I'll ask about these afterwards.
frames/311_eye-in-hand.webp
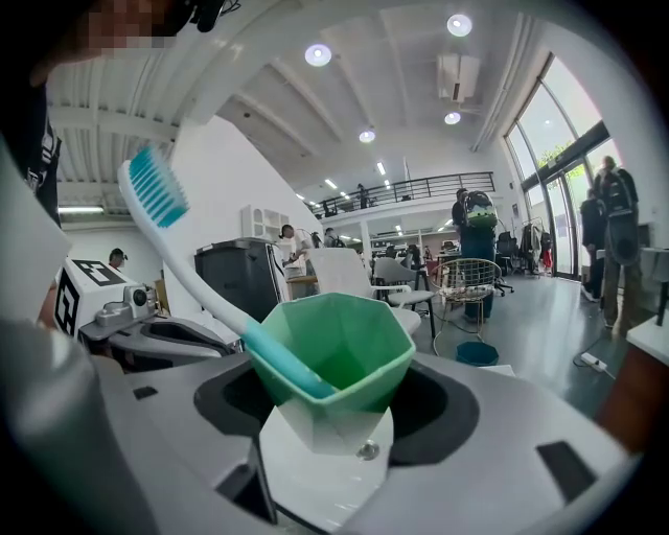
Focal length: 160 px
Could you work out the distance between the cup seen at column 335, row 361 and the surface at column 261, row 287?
1.22 meters

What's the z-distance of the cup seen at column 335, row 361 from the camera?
0.12 meters

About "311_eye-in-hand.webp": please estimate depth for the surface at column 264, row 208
2.54 meters

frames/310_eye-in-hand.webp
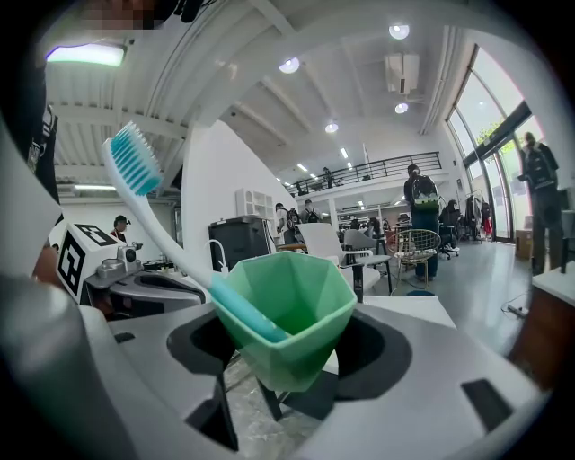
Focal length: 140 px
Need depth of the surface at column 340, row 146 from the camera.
5.33 meters

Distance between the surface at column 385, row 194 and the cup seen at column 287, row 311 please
6.94 meters

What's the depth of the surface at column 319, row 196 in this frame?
5.94 meters

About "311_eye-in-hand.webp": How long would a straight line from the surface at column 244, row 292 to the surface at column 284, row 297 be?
0.44 meters

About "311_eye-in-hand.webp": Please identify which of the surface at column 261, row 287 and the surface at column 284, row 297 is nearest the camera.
The surface at column 261, row 287

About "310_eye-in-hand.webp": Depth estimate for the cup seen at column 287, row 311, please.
0.12 meters

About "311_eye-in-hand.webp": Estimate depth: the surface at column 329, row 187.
6.06 meters

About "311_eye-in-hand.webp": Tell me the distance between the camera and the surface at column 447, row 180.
4.43 meters

